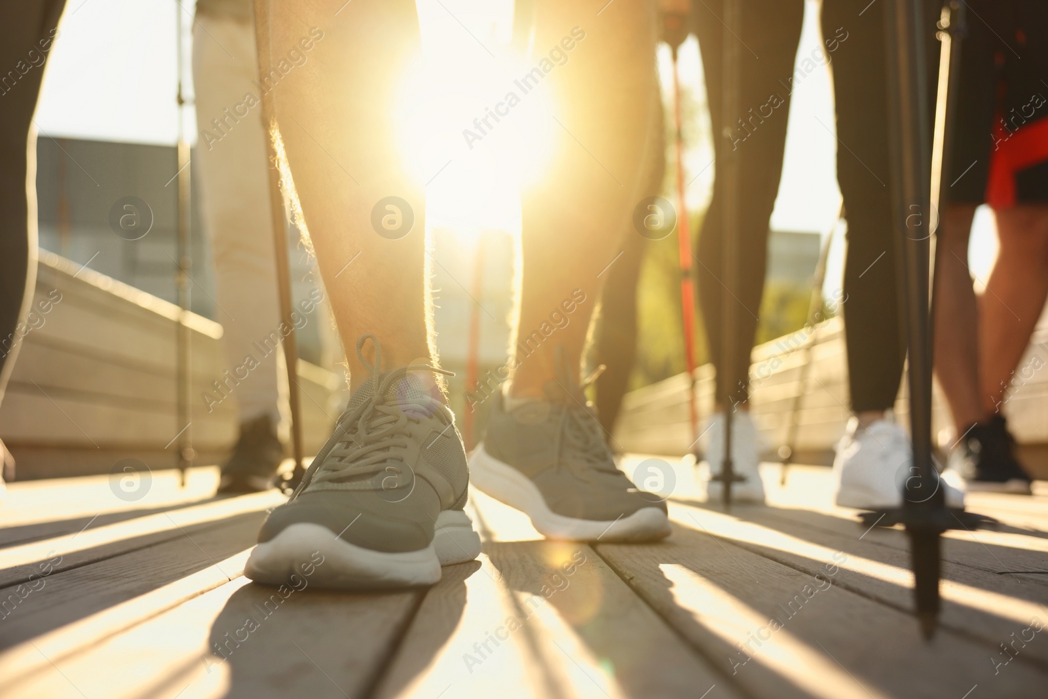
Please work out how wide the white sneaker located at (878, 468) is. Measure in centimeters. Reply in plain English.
To grasp the white sneaker located at (878, 468), the gripper must open about 11.5 centimeters.
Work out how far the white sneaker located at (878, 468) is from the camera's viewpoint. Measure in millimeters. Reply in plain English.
The z-distance from the camera to the white sneaker located at (878, 468) is 1235 millimeters.
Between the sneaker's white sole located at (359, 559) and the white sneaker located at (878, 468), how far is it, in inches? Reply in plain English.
As the crow flies, the white sneaker located at (878, 468) to the sneaker's white sole located at (359, 559) is 29.6 inches.
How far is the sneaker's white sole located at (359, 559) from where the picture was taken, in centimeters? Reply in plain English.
The sneaker's white sole located at (359, 559) appears at a camera distance of 73.1 centimeters.
